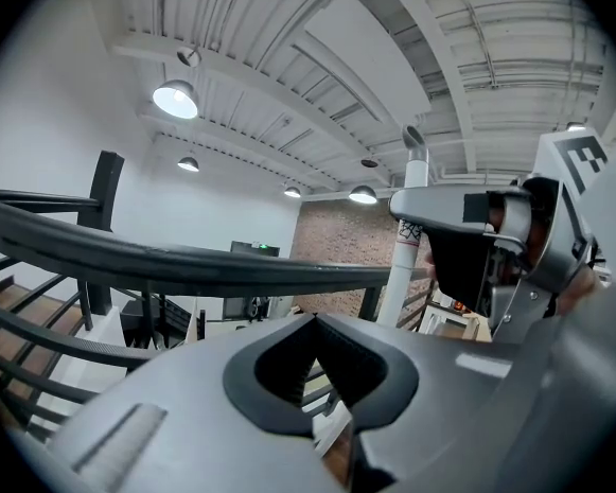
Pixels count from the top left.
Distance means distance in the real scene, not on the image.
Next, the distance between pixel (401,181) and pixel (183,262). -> About 436 cm.
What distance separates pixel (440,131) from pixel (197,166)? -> About 469 cm.
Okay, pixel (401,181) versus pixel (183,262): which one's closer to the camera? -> Pixel (183,262).
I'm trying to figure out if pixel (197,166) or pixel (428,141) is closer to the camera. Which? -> Pixel (428,141).
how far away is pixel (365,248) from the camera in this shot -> About 397 cm.
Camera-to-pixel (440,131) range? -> About 164 cm.
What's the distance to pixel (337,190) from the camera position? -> About 511 cm.
